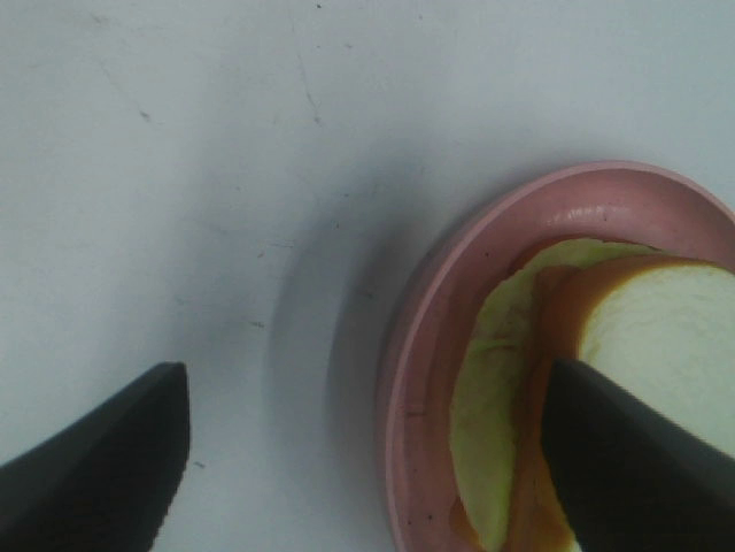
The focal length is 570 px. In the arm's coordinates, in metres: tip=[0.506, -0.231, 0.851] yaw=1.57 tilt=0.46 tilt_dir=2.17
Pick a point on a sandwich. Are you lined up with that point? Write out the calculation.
Sandwich: pixel (645, 343)
Going straight down, the gripper lands at: (257, 309)
Error right in the picture: about 0.129 m
Error up in the picture: about -0.010 m
Picture right, in the arm's axes = (cos(yaw), sin(yaw)) = (cos(1.57), sin(1.57)) = (0.001, 1.000)
Picture up, in the arm's axes = (-sin(yaw), cos(yaw)) = (-1.000, 0.001)
Move = error right * picture right + error up * picture up = 0.129 * (0.001, 1.000) + (-0.010) * (-1.000, 0.001) = (0.010, 0.129) m
Target = tip + move = (0.506, -0.231) + (0.010, 0.129) = (0.516, -0.102) m
Length of the move = sqrt(0.010^2 + 0.129^2) = 0.129 m
Lined up (within 0.02 m)? 0.129 >= 0.02, so no
